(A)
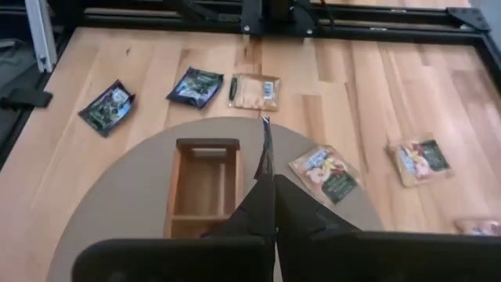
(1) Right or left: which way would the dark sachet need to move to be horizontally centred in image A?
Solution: Right.
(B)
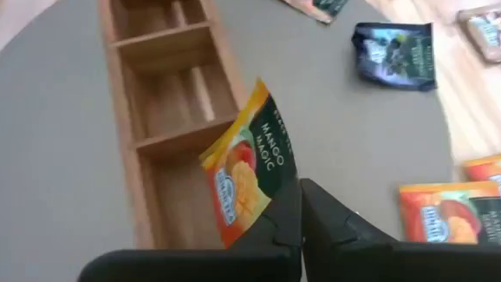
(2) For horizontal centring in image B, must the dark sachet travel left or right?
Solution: Left.
